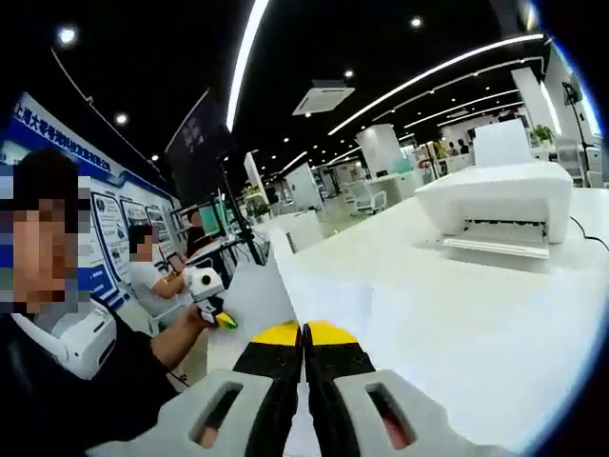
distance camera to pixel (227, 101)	229.0 cm
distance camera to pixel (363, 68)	251.6 cm
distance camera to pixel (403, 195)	334.2 cm
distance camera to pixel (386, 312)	29.5 cm
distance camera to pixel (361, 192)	360.1 cm
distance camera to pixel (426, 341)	19.9 cm
